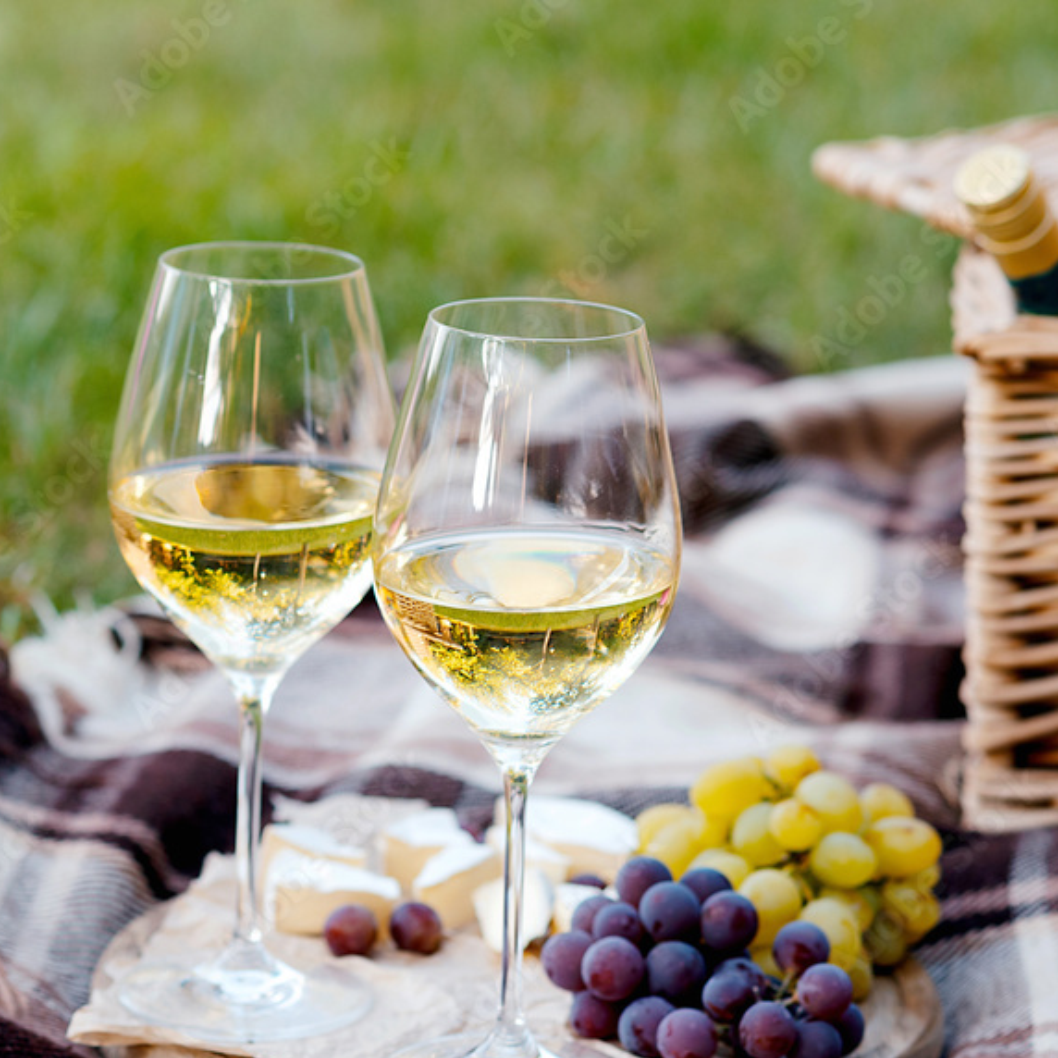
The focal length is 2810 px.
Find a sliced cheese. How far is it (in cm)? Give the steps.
Location: (322, 892)
Endpoints: (263, 894), (402, 890)
Apparent size = √((402 - 263)² + (894 - 890)²) = 139 px
Actual size ≈ 4.3 cm
Distance = focal length × actual size / apparent size = 2810 × 4.3 / 139 = 86.9 cm
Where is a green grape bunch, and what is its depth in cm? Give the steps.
Location: (807, 853)
Endpoints: (648, 809), (936, 912)
Apparent size = √((936 - 648)² + (912 - 809)²) = 306 px
Actual size ≈ 9.4 cm
Distance = focal length × actual size / apparent size = 2810 × 9.4 / 306 = 86.3 cm
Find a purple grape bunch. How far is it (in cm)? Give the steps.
Location: (700, 975)
Endpoints: (552, 938), (862, 1027)
Apparent size = √((862 - 552)² + (1027 - 938)²) = 323 px
Actual size ≈ 9.3 cm
Distance = focal length × actual size / apparent size = 2810 × 9.3 / 323 = 80.9 cm
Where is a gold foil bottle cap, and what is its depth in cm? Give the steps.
Location: (1010, 211)
Endpoints: (977, 152), (1042, 272)
Apparent size = √((1042 - 977)² + (272 - 152)²) = 136 px
Actual size ≈ 4.5 cm
Distance = focal length × actual size / apparent size = 2810 × 4.5 / 136 = 93.0 cm
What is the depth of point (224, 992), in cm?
83.1
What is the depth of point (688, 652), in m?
1.136
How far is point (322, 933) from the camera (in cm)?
88.1
